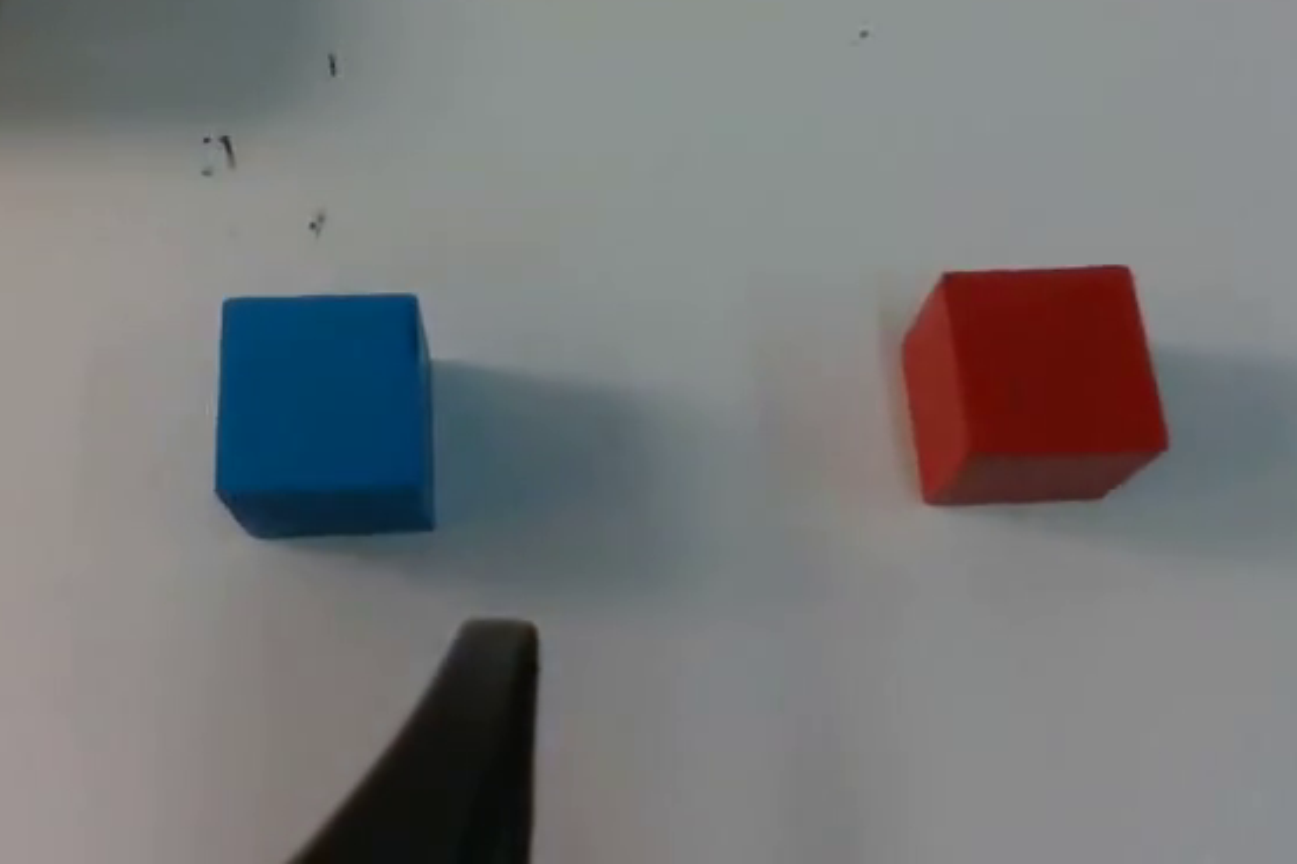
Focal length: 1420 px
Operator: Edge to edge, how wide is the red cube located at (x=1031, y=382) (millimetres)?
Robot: 67mm.
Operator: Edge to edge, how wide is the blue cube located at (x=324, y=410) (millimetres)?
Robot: 51mm.
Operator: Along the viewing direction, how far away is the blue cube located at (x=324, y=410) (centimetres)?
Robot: 34.5cm.
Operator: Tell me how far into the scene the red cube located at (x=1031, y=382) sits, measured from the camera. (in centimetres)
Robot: 34.8cm.
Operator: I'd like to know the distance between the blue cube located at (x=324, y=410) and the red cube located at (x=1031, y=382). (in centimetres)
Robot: 17.2cm.
